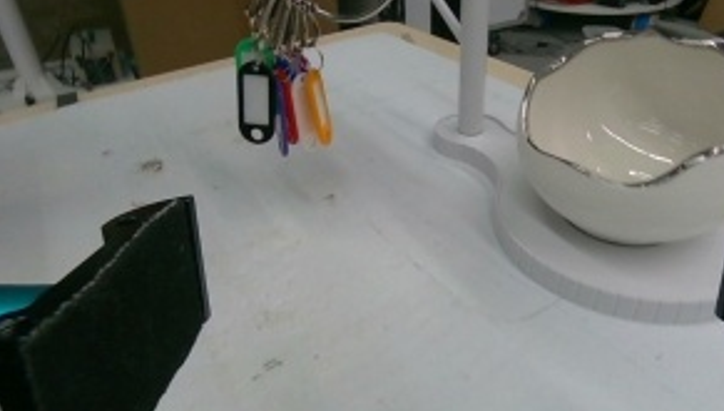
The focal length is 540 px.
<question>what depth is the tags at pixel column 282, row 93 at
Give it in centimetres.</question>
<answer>About 30.2 centimetres.</answer>
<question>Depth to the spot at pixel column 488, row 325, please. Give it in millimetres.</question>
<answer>About 276 millimetres.</answer>
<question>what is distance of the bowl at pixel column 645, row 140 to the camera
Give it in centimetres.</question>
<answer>About 32.7 centimetres.</answer>
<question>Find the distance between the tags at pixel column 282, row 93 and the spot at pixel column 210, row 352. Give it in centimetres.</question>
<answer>About 14.2 centimetres.</answer>
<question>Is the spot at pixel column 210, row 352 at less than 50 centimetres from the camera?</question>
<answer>Yes.</answer>
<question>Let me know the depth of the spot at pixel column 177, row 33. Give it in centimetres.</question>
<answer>About 181.2 centimetres.</answer>
